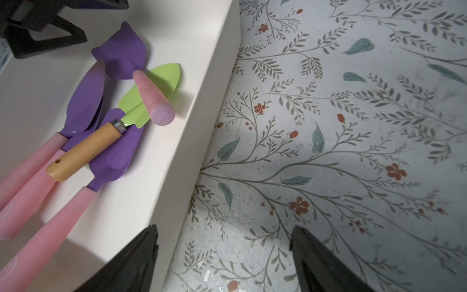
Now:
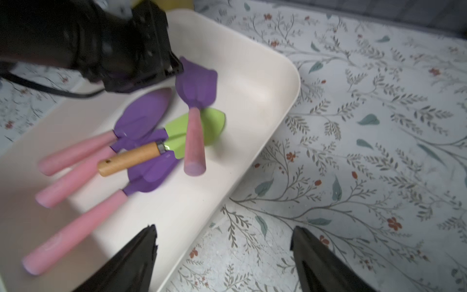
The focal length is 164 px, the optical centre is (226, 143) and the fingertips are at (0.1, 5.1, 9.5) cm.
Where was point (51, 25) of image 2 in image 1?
out of view
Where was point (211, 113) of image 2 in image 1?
[159, 71]
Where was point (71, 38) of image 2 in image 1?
out of view
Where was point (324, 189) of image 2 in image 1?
[302, 141]
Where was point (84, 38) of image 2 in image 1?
out of view
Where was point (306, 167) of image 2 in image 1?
[279, 118]
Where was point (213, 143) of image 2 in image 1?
[172, 103]
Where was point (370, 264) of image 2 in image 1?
[363, 226]
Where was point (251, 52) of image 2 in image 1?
out of view
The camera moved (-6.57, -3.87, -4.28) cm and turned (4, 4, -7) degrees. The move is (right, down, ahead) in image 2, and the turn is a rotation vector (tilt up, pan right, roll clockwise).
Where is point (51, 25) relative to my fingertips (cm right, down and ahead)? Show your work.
Same point in image 1: out of view, so can't triangulate
Estimated depth ≈ 10.9 cm
Right of the camera ≈ -11.7 cm
Down from the camera ≈ -7.3 cm
Offset = (right, down, depth) − fingertips = (-11.7, -7.3, 10.9) − (0.1, 5.1, 9.5) = (-11.8, -12.4, 1.4) cm
Between the fingers? no
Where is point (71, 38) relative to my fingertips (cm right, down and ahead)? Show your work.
Same point in image 1: out of view, so can't triangulate
Estimated depth ≈ 11.9 cm
Right of the camera ≈ -11.3 cm
Down from the camera ≈ -7.1 cm
Offset = (right, down, depth) − fingertips = (-11.3, -7.1, 11.9) − (0.1, 5.1, 9.5) = (-11.4, -12.2, 2.4) cm
Between the fingers? no
